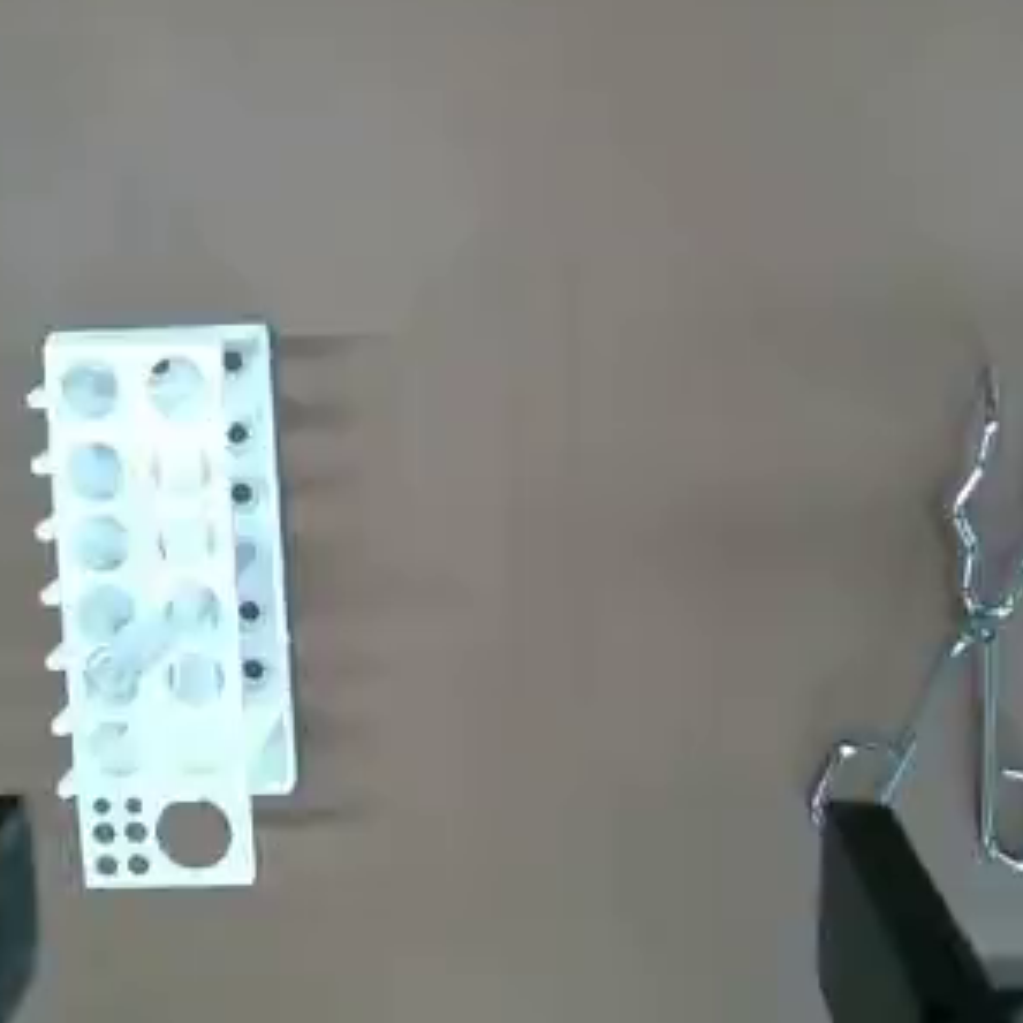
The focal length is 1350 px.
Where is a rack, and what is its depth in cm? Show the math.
Pixel: (164, 606)
Edges: (148, 329), (185, 887)
Span in the image = √((185 − 148)² + (887 − 329)²) = 559 px
Real span ≈ 22.7 cm
Depth = focal length × real span ÷ span in the image = 1350 × 22.7 ÷ 559 = 54.8 cm
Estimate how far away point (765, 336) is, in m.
0.604
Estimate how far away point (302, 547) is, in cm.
62.1
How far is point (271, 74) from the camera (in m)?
0.597
